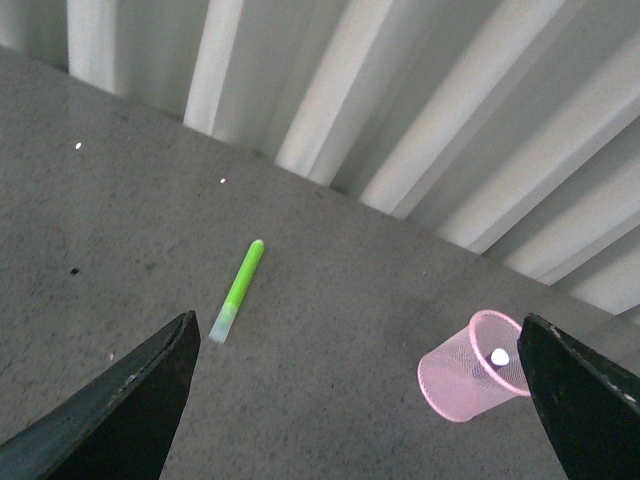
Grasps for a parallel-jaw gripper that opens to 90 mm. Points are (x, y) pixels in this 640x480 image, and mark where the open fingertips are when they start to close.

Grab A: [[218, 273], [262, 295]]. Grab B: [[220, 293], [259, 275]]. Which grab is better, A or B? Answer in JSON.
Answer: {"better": "A", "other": "slips"}

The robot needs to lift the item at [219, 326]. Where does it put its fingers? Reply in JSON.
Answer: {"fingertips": [[222, 280], [255, 295]]}

